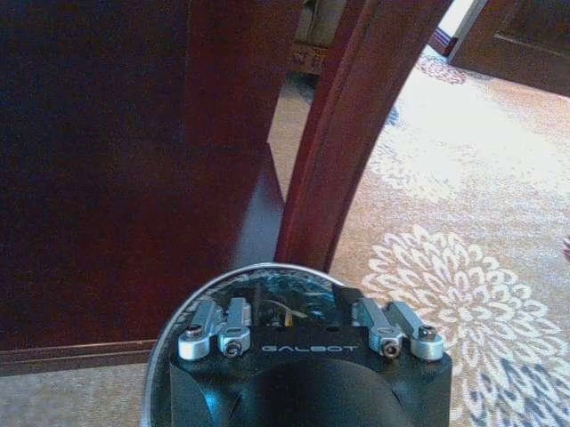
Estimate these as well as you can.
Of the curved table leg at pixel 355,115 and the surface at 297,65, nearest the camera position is the curved table leg at pixel 355,115.
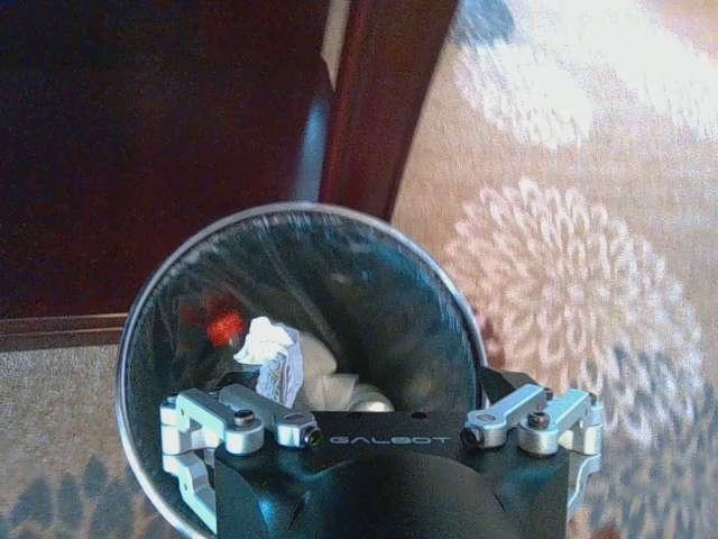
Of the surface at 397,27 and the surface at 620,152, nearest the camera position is the surface at 397,27.
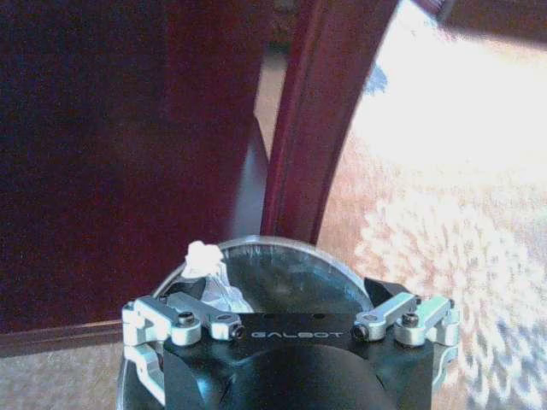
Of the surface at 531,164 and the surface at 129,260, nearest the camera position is the surface at 129,260.
